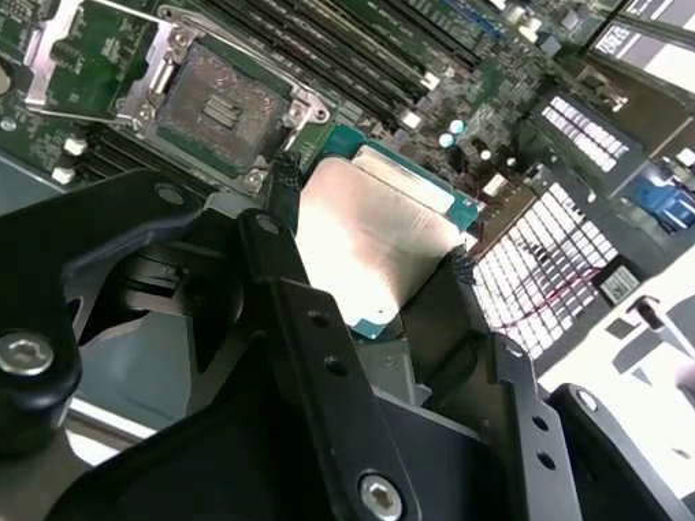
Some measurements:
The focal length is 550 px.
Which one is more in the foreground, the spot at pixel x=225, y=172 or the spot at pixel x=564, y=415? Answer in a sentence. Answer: Between the spot at pixel x=564, y=415 and the spot at pixel x=225, y=172, the nearer to the camera turns out to be the spot at pixel x=564, y=415.
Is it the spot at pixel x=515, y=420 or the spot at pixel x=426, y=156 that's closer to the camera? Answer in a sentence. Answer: The nearer to the camera, of the spot at pixel x=515, y=420 and the spot at pixel x=426, y=156, is the spot at pixel x=515, y=420.
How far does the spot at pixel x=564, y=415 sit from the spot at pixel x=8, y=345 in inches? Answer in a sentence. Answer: The vector from the spot at pixel x=8, y=345 to the spot at pixel x=564, y=415 has a length of 3.8 in.
